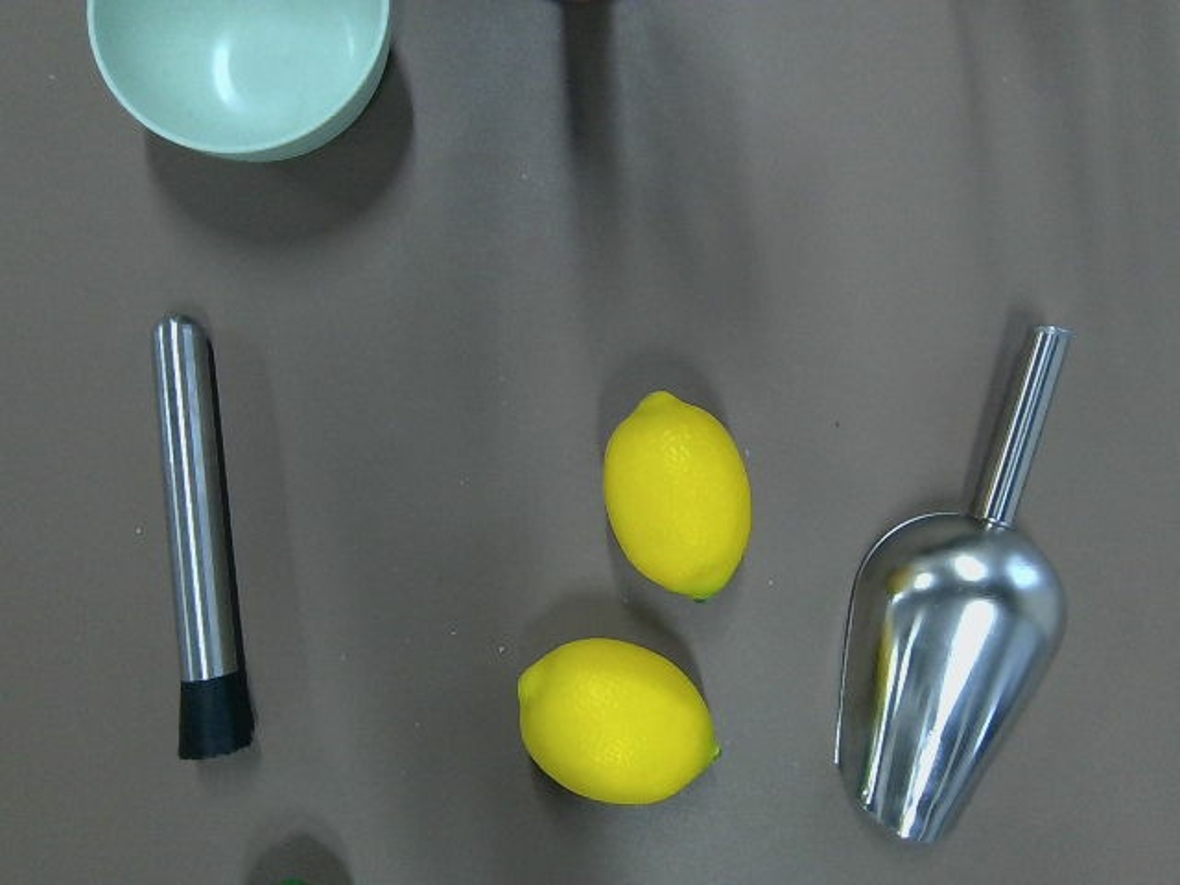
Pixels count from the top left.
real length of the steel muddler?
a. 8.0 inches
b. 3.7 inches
a. 8.0 inches
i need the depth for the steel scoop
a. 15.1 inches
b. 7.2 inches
a. 15.1 inches
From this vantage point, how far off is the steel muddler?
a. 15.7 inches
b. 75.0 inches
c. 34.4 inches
a. 15.7 inches
